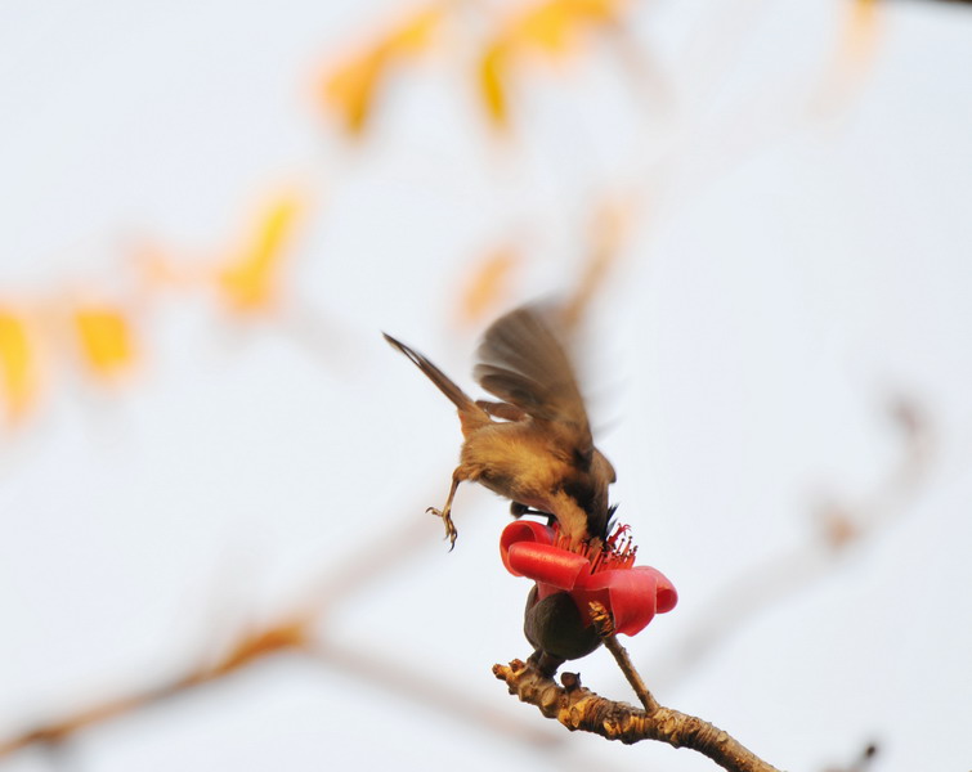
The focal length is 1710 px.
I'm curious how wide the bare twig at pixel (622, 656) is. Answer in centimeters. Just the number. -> 0.7
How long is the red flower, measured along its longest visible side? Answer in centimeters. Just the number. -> 9.7
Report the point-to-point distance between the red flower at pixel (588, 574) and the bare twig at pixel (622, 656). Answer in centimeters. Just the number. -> 5.9
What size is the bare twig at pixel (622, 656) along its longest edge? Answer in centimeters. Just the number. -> 6.3
